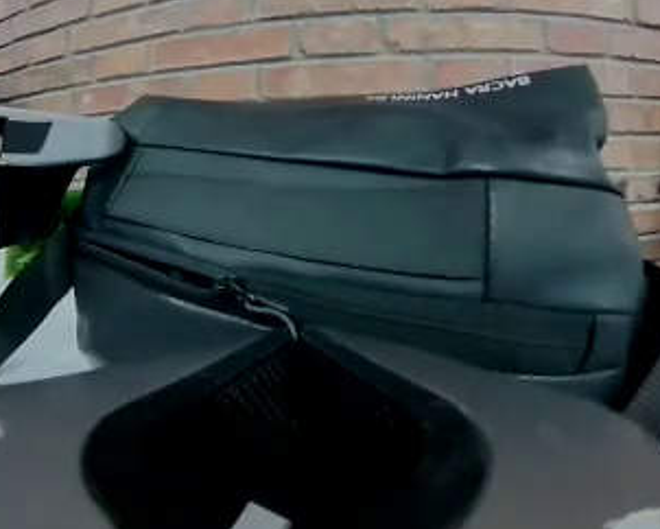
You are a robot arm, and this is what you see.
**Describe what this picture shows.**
A dark bag with a zipper and white lettering near its top sits in front of a brick wall, with part of a dark gripper in the foreground.

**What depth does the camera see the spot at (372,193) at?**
Around 12.5 centimetres.

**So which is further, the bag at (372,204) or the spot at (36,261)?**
The spot at (36,261).

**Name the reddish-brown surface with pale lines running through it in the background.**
A brick wall

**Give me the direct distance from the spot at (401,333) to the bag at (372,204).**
Around 4.9 centimetres.

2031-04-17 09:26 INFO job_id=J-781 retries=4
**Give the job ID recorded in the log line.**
The job ID is J-781.

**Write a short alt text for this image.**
Close-up of a dark zippered bag against a brick wall.

